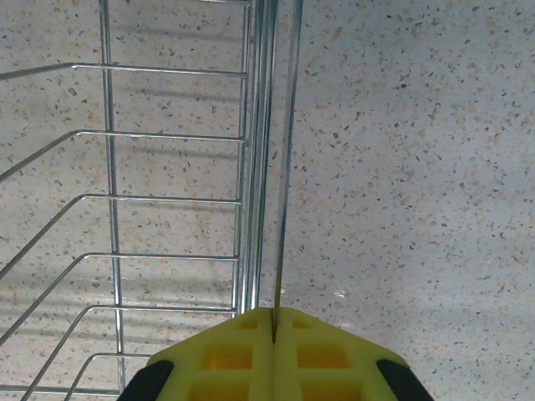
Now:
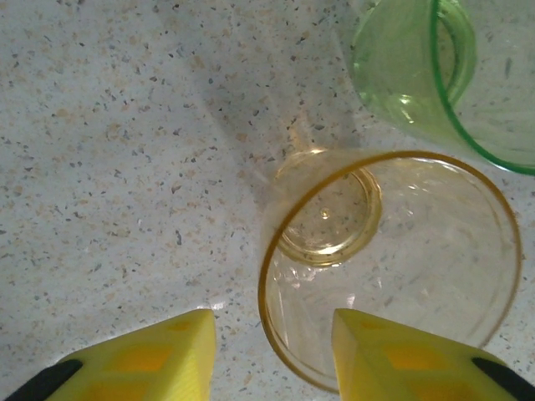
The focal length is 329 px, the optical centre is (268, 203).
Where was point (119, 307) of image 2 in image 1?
[478, 313]
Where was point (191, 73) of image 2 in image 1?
out of view
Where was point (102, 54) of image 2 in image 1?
out of view
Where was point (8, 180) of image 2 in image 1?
[477, 192]
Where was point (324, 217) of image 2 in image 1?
out of view
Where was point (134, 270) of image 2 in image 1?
[508, 290]
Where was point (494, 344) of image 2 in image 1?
out of view
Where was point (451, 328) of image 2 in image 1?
out of view
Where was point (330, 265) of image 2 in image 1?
out of view
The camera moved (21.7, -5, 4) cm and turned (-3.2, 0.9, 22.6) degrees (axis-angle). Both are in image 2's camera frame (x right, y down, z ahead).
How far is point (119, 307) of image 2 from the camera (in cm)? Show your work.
Match in image 1: (478, 313)
Lens distortion: small
Without the rotation = (478, 313) rotated by (3.2, -0.9, -22.6) degrees = (491, 207)
Shift in x = 491 - 119 = 372 px
Pixels from centre = 491 - 268 = 223 px
Depth = (focal length * move right - pixels from centre * move ahead) / shift = (329 * 21.7 - 223 * 4) / 372 = (7139.3 - 892) / 372 = 6247.3 / 372 = 16.8 cm
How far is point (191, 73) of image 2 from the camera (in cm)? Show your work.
Match in image 1: out of view, so can't triangulate
Estimated depth ~ 14.0 cm
